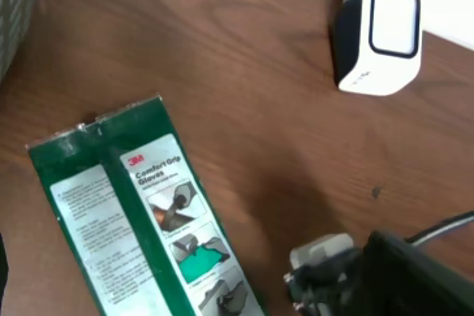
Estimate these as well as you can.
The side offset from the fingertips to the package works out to 5.2 cm left.
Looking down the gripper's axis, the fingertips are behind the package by 25.8 cm.
